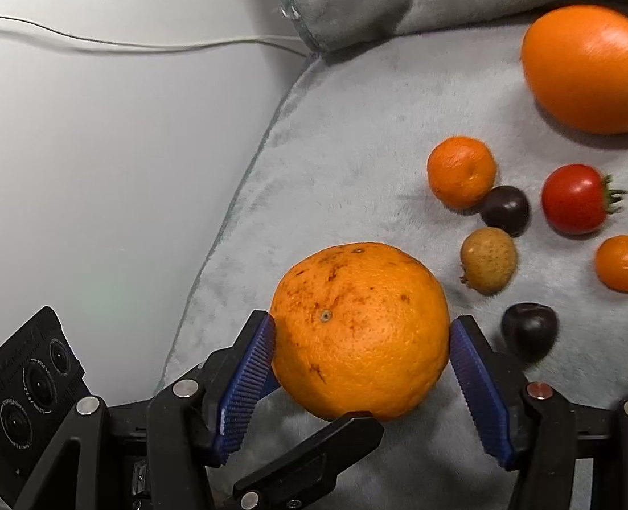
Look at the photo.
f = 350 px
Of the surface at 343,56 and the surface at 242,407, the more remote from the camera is the surface at 343,56.
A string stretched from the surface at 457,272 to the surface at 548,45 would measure 122 millimeters.
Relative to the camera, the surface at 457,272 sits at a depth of 169 millimeters.
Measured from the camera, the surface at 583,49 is 95 millimeters away.
